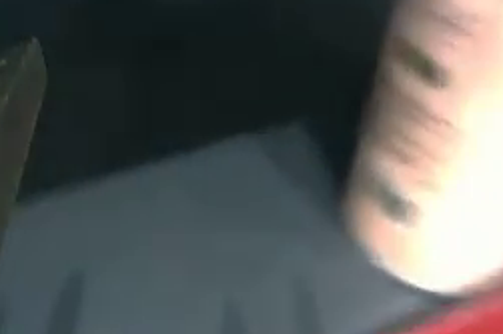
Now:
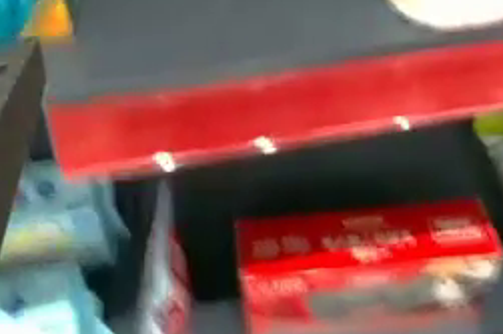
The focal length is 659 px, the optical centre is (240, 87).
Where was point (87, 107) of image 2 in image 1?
out of view
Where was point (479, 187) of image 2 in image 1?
hidden
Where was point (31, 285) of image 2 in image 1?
out of view
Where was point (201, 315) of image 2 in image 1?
out of view
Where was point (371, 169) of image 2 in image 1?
hidden
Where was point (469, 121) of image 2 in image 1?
hidden
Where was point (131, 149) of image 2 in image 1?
out of view
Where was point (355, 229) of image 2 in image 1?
out of view
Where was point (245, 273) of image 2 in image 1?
out of view
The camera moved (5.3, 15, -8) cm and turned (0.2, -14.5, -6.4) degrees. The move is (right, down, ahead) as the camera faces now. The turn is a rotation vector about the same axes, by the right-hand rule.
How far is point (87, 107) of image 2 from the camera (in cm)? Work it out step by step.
Match in image 1: out of view, so can't triangulate
Depth by eye ≈ 34.3 cm
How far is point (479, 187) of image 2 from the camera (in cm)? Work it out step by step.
Match in image 1: hidden, so can't triangulate
Depth by eye ≈ 80.6 cm
